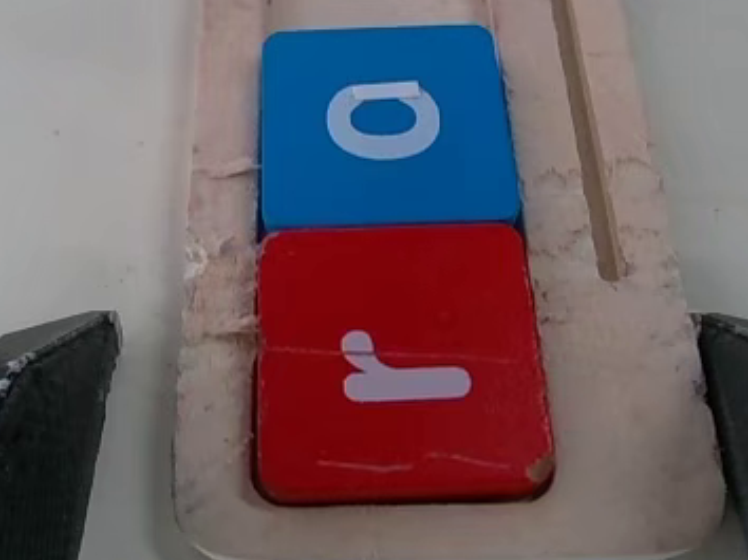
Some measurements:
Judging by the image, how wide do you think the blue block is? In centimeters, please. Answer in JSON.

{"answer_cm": 3.1}

